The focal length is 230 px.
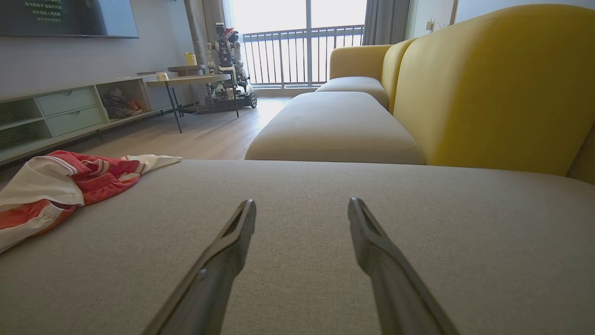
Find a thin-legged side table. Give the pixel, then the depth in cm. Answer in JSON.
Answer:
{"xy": [195, 79], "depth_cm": 211.3}

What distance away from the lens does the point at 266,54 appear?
384.3 cm

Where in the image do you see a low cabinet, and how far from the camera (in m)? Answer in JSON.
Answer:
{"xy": [65, 112], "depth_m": 1.646}

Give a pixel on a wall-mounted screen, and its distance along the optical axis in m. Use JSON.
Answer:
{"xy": [69, 18], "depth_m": 1.847}

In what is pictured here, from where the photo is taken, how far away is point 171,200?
0.370m

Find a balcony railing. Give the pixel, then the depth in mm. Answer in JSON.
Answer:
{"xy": [301, 51], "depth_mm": 3691}

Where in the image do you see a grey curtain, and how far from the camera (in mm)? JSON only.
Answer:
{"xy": [386, 18], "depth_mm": 3027}

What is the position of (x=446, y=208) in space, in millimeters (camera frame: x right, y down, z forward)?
(205, 30, 315)

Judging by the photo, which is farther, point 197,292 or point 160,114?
point 160,114

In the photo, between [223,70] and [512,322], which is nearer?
[512,322]

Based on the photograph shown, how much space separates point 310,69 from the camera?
3.764 metres

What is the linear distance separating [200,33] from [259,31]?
0.980m

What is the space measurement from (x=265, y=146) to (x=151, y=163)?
319 mm

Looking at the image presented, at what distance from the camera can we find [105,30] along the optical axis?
213.5 cm

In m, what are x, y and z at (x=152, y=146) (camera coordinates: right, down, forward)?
(-1.197, -0.329, 1.867)

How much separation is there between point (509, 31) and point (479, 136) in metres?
0.225

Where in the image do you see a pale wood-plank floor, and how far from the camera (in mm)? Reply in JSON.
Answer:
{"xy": [199, 135], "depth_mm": 2075}

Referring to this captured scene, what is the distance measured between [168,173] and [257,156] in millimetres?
293

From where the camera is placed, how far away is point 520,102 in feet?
1.612

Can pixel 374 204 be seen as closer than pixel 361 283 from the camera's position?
No

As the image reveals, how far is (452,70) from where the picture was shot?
57.1 cm

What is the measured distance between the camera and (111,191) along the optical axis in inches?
15.62

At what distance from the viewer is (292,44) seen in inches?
144.83
